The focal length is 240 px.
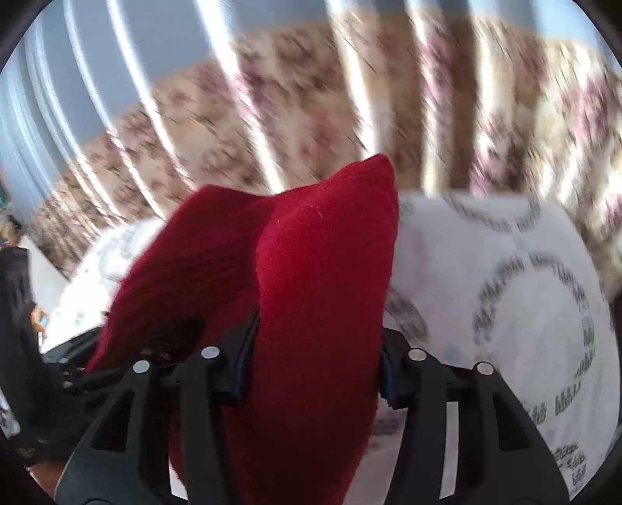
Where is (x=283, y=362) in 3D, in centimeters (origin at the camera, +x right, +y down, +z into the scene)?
(-1.0, 4.1, 7.9)

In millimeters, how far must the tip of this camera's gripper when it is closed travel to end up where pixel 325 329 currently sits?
45

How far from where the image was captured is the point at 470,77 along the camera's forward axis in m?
0.251

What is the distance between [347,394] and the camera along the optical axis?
0.072 meters

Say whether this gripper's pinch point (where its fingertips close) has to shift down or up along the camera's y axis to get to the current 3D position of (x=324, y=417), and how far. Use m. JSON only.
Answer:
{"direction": "down", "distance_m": 0.021}

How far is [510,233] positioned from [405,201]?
0.452ft

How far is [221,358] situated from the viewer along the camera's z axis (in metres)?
0.073

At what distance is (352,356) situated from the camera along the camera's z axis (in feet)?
0.261

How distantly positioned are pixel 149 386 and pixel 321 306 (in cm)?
7.0

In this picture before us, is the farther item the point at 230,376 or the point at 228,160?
the point at 228,160

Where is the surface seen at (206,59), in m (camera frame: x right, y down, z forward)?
(-0.220, -0.396, 0.347)

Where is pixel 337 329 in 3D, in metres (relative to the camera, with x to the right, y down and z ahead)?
(0.009, 0.030, 0.085)

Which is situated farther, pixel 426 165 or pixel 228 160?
pixel 228 160

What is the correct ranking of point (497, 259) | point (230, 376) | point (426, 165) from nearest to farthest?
point (230, 376) → point (497, 259) → point (426, 165)

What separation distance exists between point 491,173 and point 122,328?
52.9 cm

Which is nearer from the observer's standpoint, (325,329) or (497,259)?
(325,329)

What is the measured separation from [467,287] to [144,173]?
804mm

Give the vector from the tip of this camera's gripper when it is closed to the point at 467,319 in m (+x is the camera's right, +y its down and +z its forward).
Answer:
(0.132, 0.023, 0.037)

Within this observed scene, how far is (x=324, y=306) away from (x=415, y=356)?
40 millimetres

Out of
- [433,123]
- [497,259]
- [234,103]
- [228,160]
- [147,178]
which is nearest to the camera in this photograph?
[497,259]

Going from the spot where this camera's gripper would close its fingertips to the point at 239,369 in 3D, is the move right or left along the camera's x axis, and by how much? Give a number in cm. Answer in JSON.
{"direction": "left", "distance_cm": 2.6}

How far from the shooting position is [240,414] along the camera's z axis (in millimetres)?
69

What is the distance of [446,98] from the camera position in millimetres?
267

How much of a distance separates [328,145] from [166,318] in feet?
1.595

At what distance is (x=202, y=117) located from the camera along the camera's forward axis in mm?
440

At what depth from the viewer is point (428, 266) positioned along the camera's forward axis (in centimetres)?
21.0

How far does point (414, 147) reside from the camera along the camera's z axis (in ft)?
1.258
